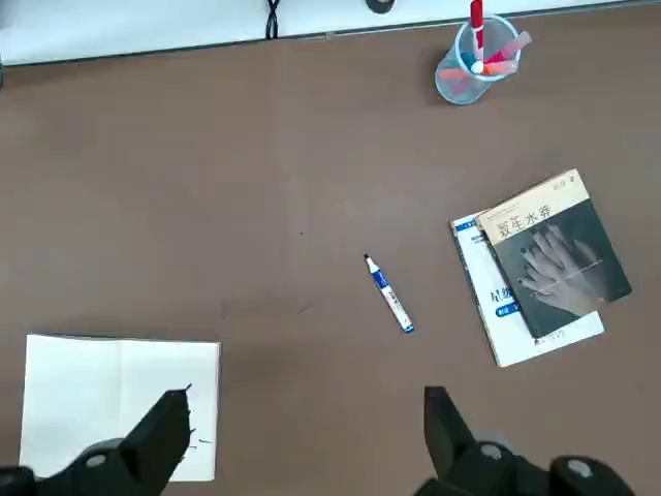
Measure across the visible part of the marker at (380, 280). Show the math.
Physical span ≈ 14.0 cm
Edge pixels: (365, 253), (410, 332)
Apparent span = √((410 − 365)² + (332 − 253)²) = 91 px
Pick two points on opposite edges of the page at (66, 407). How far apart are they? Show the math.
Physical span ≈ 14.3 cm
Edge pixels: (24, 405), (119, 410)
Apparent span = √((119 − 24)² + (410 − 405)²) = 95 px
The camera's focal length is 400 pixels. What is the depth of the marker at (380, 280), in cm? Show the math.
Depth = focal length × physical span ÷ apparent span = 400 × 14.0 ÷ 91 = 61.5 cm
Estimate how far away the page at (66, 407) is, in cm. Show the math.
Depth = focal length × physical span ÷ apparent span = 400 × 14.3 ÷ 95 = 60.2 cm
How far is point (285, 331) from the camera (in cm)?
61.8
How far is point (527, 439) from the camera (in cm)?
62.2
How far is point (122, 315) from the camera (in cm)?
61.4
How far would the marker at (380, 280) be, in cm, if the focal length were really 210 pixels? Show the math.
Depth = focal length × physical span ÷ apparent span = 210 × 14.0 ÷ 91 = 32.3 cm
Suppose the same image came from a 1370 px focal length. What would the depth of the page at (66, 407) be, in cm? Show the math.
Depth = focal length × physical span ÷ apparent span = 1370 × 14.3 ÷ 95 = 206.2 cm
